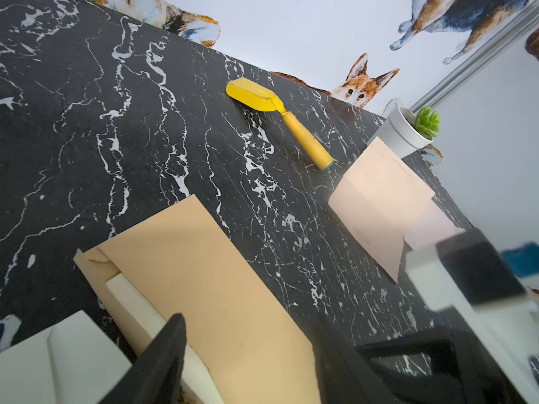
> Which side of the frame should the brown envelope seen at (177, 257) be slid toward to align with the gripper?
Right.
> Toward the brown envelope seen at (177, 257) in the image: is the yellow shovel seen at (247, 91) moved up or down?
Down.
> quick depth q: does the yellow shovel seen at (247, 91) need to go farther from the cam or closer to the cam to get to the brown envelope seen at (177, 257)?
Closer.
